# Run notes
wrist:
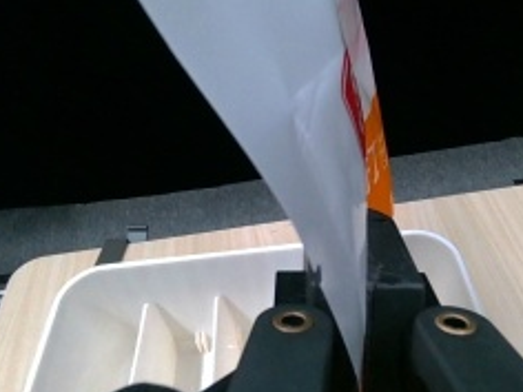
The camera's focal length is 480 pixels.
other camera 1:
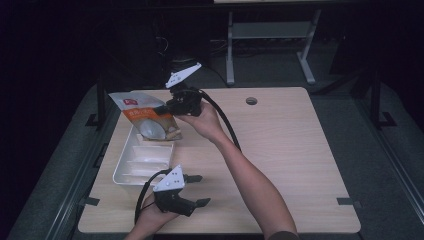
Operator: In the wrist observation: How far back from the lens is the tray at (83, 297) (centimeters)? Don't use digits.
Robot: Thirty centimetres.
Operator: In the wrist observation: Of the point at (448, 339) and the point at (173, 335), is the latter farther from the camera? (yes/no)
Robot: Yes.
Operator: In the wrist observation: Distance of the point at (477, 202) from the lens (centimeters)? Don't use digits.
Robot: Forty-two centimetres.
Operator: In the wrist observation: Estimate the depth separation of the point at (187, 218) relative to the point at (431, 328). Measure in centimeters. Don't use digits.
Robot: One hundred twenty-one centimetres.
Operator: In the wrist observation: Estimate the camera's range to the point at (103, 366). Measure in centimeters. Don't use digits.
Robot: Thirty-one centimetres.
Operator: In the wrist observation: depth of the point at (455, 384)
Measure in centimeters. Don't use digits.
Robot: Six centimetres.
